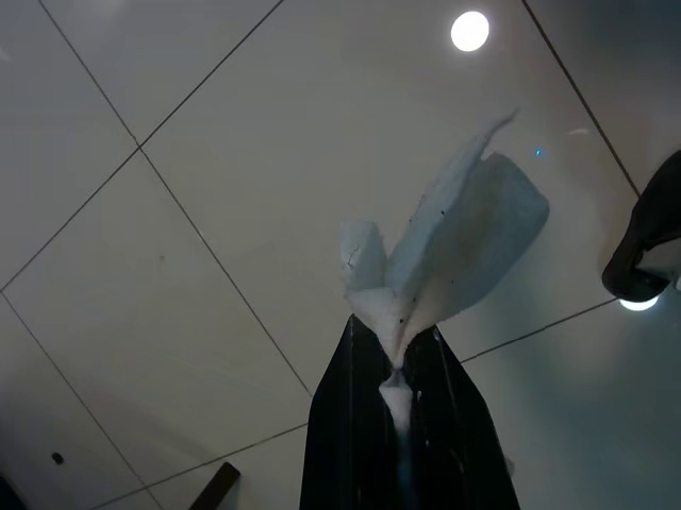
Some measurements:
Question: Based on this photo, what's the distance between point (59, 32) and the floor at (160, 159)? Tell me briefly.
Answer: A straight line from point (59, 32) to the floor at (160, 159) would be 11.9 inches long.

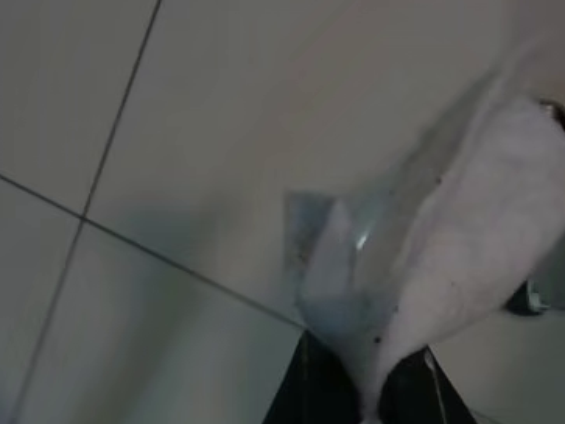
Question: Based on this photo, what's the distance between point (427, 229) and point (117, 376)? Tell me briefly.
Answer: A straight line from point (427, 229) to point (117, 376) would be 33.0 inches long.

